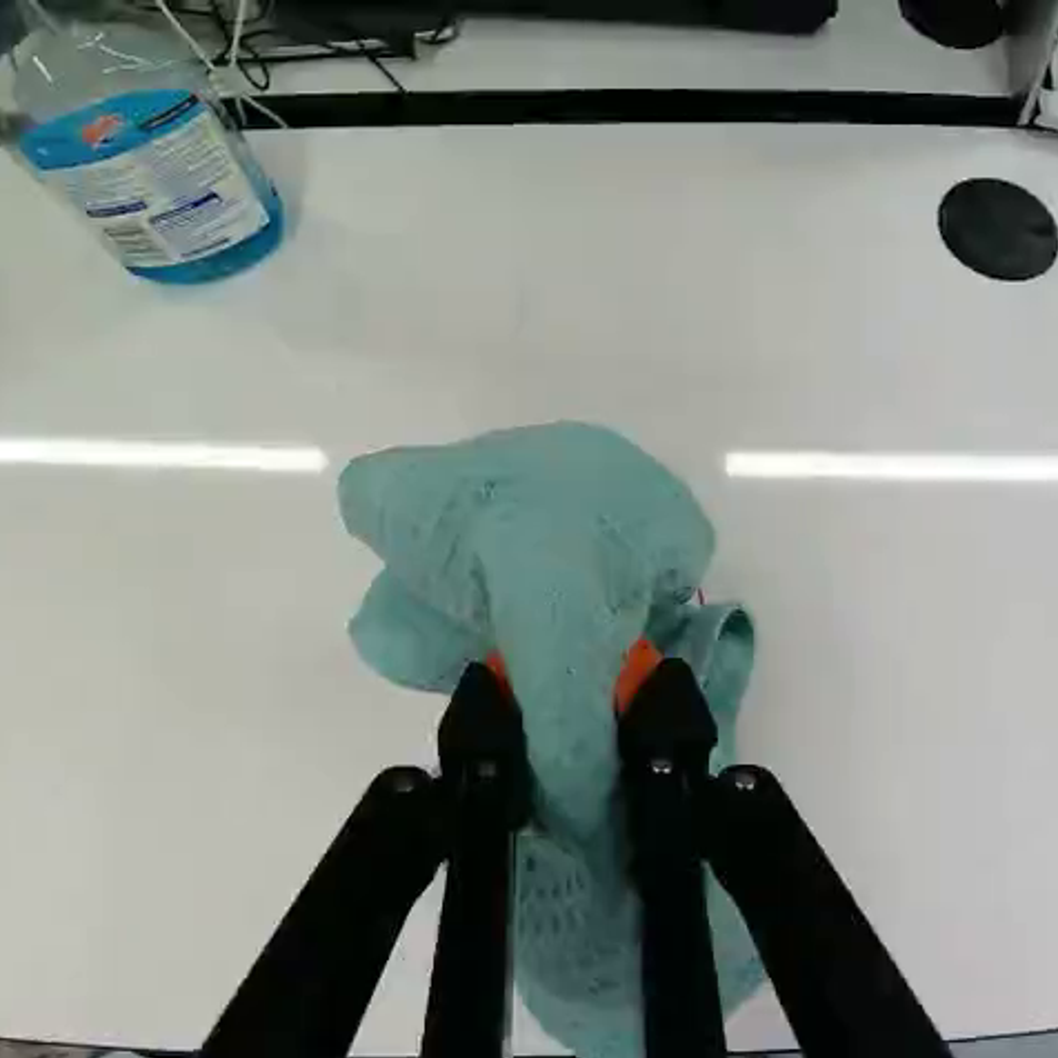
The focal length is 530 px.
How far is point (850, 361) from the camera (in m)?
0.356
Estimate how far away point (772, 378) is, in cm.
35.3
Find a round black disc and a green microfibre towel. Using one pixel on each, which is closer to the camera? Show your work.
Round black disc: pixel (996, 227), depth ≈ 37.8 cm
Green microfibre towel: pixel (545, 545), depth ≈ 11.9 cm
Comparison: 11.9 < 37.8
Closer to the camera: green microfibre towel
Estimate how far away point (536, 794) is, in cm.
11.4
